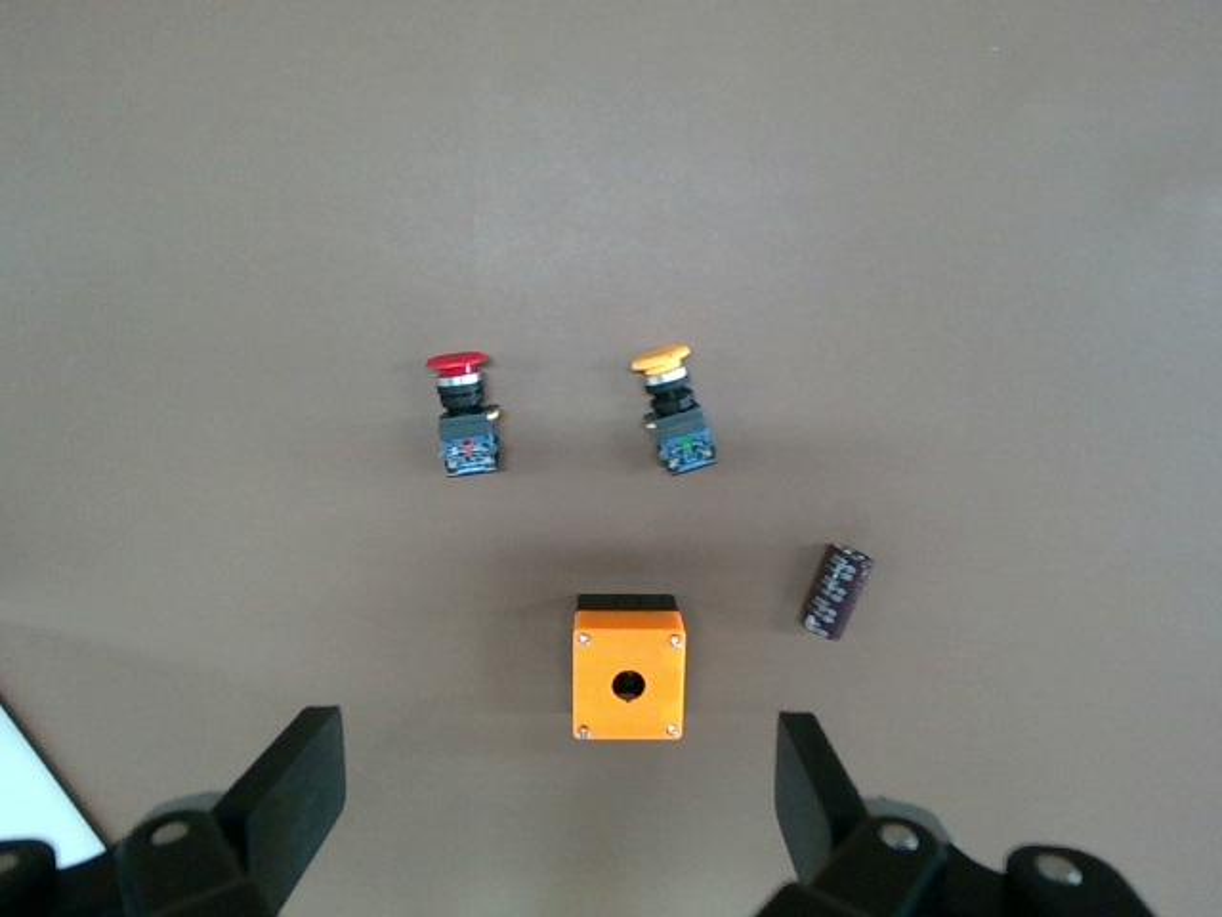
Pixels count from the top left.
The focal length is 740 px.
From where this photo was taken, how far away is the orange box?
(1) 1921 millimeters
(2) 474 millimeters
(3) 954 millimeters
2
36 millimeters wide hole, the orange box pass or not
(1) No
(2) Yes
1
